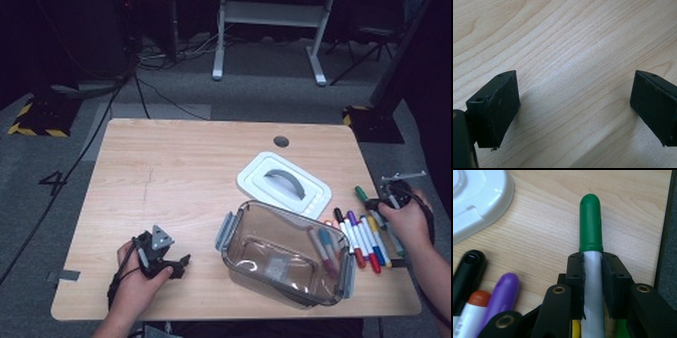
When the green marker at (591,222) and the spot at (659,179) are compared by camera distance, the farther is the spot at (659,179).
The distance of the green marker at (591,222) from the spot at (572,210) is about forty-eight millimetres.
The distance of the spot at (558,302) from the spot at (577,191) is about one hundred sixteen millimetres.
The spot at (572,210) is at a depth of one hundred thirty-nine millimetres.
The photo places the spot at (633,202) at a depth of one hundred thirty-six millimetres.
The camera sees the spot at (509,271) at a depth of one hundred twenty-nine millimetres.
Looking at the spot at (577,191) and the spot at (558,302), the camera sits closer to the spot at (558,302).
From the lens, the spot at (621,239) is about one hundred twenty-seven millimetres away.
